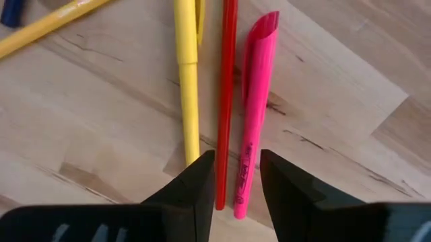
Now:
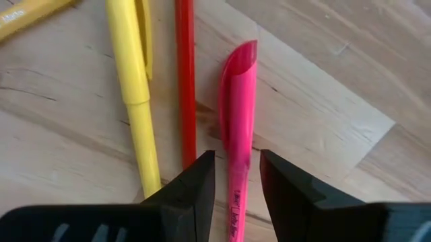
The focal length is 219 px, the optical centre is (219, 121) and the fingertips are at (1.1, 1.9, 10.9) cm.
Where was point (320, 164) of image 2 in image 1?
[337, 130]
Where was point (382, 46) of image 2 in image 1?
[399, 24]
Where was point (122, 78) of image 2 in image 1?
[178, 40]
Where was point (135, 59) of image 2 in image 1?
[189, 25]
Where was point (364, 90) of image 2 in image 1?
[380, 64]
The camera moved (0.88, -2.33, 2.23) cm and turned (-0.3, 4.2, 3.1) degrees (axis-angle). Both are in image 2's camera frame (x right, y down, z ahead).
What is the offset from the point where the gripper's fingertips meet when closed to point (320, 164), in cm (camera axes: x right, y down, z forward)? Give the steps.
In image 1: (337, 130)
Lens distortion: small
Without the rotation = (337, 130) rotated by (0.3, -4.2, -3.1) degrees = (317, 123)
Shift in y = 123 - 164 = -41 px
Pixels from centre = 123 - 121 = 2 px
Depth = (focal length * move down - pixels from centre * move ahead) / shift = (219 * (-2.33) - 2 * 2.23) / (-41) = (-510.27 - 4.46) / (-41) = -514.73 / (-41) = 12.6 cm
Right of the camera = (x - centre x) * depth / focal length = (320 - 219) * 12.6 / 219 = 5.8 cm
Down from the camera = (y - centre y) * depth / focal length = (164 - 121) * 12.6 / 219 = 2.5 cm
From the fingertips = (right, down, depth) - fingertips = (5.8, 2.5, 12.6) - (1.1, 1.9, 10.9) = (4.7, 0.6, 1.7) cm
Between the fingers? maybe
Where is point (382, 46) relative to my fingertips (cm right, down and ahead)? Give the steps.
In image 1: (399, 24)
Lens distortion: small
Without the rotation = (399, 24) rotated by (0.3, -4.2, -3.1) degrees = (369, 19)
Shift in y = 19 - 46 = -27 px
Pixels from centre = 19 - 121 = -102 px
Depth = (focal length * move down - pixels from centre * move ahead) / shift = (219 * (-2.33) - (-102) * 2.23) / (-27) = (-510.27 - (-227.46)) / (-27) = -282.81 / (-27) = 10.5 cm
Right of the camera ≈ 8.0 cm
Down from the camera ≈ -3.6 cm
From the fingertips = (right, down, depth) - fingertips = (8.0, -3.6, 10.5) - (1.1, 1.9, 10.9) = (6.9, -5.5, -0.4) cm
Between the fingers? no
